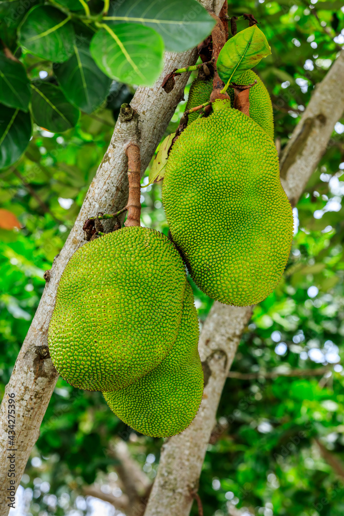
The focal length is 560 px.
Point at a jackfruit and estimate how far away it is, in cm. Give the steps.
Pixel: (229, 207)
Edges: (213, 103), (244, 304)
Span in the image = sqrt((244 - 213)**2 + (304 - 103)**2) = 203 px
True span ~ 35.8 cm
Depth = focal length * true span / span in the image = 560 * 35.8 / 203 = 98.8 cm
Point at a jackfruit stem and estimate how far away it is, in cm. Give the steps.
Pixel: (133, 186)
Edges: (133, 143), (133, 225)
Span in the image = 225 - 143 = 82 px
True span ~ 14.5 cm
Depth = focal length * true span / span in the image = 560 * 14.5 / 82 = 99.0 cm
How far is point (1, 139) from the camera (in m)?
0.920
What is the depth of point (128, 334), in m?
0.882
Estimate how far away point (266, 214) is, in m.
0.996
